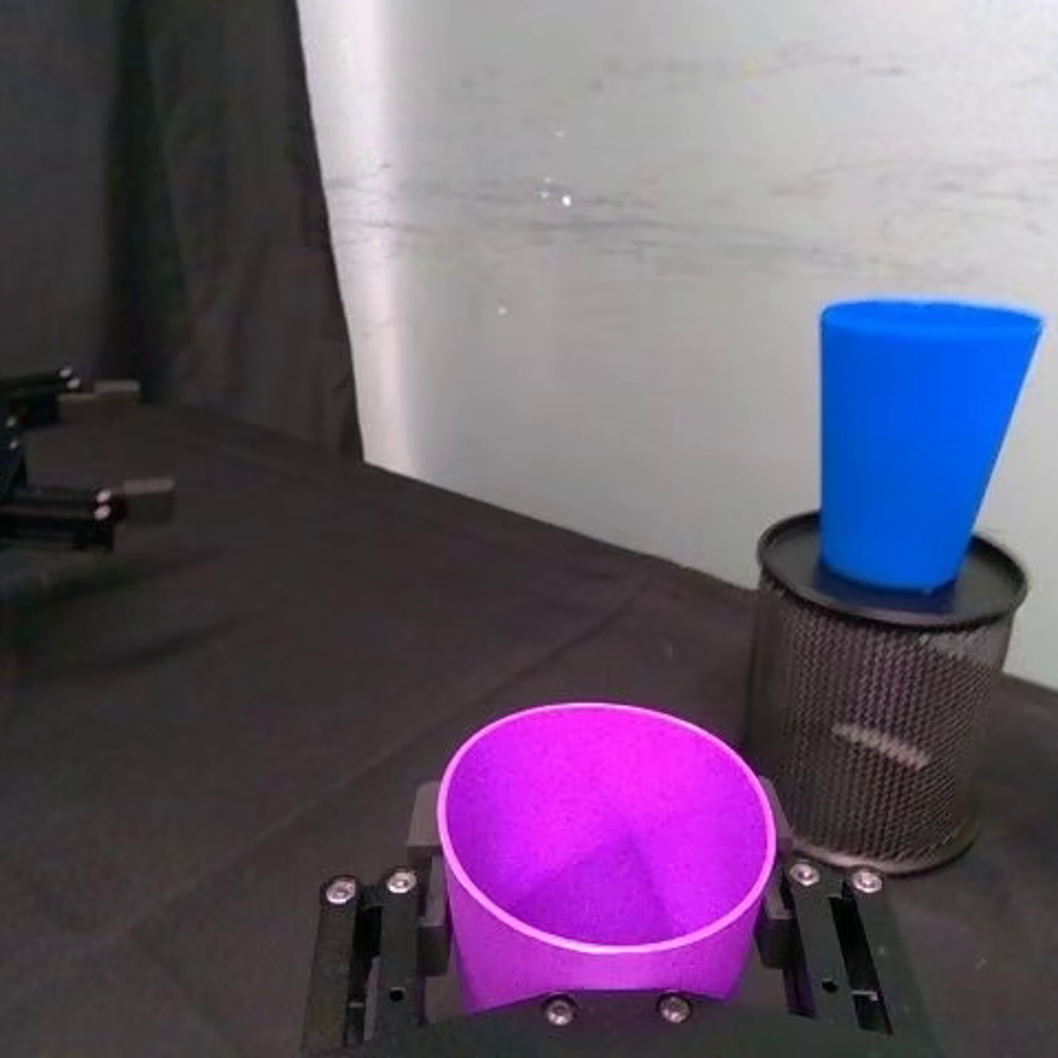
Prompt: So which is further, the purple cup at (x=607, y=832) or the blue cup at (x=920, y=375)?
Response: blue cup

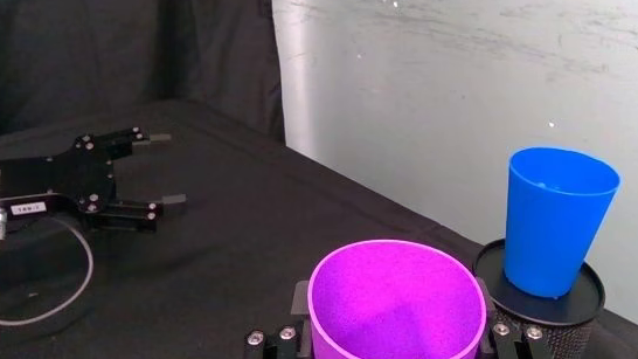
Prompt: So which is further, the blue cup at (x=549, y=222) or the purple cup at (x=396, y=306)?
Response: blue cup

